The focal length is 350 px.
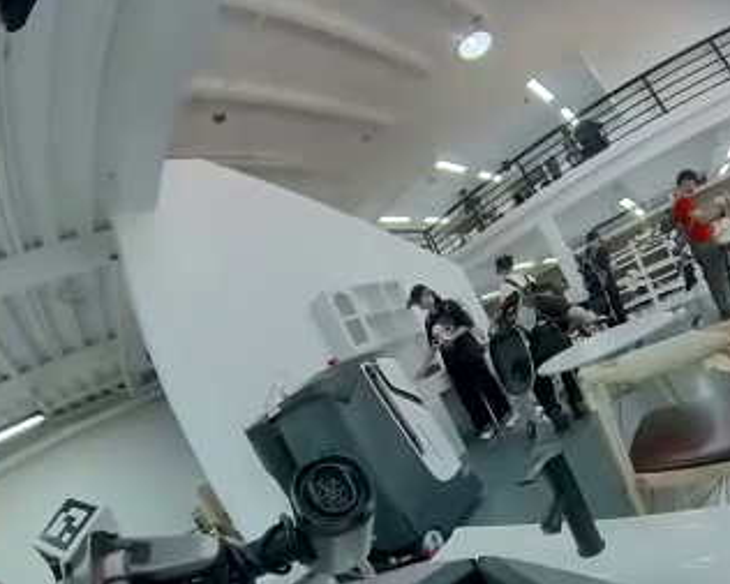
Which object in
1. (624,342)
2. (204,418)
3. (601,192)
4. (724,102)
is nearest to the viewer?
(624,342)

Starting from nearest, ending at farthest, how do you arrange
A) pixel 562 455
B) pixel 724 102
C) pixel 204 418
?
pixel 562 455 → pixel 204 418 → pixel 724 102

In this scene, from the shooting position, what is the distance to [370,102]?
21.356 ft

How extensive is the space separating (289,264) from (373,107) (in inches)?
175.82

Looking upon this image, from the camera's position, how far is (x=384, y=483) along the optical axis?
1478 millimetres

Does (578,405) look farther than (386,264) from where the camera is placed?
No

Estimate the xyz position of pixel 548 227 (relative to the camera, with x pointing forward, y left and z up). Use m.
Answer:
(5.401, -2.932, 1.210)

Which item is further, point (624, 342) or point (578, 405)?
point (578, 405)

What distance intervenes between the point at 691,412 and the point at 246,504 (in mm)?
2026

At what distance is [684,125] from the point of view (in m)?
3.664

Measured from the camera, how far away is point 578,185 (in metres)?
5.010

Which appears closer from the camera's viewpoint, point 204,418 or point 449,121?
point 204,418

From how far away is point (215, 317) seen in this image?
8.424ft

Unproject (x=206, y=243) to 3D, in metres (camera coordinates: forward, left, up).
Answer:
(3.028, 1.298, 0.426)

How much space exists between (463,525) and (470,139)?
6.588 meters

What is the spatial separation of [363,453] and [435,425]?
1.690 ft

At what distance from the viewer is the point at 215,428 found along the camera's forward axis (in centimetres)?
189.1

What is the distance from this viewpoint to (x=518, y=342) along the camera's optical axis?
2139 mm

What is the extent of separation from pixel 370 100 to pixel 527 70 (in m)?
2.754

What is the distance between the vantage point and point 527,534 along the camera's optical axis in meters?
0.487

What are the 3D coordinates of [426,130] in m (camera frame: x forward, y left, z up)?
(6.539, -0.990, 3.024)

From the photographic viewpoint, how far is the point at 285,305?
3223 mm

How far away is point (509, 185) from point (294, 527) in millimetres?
6826
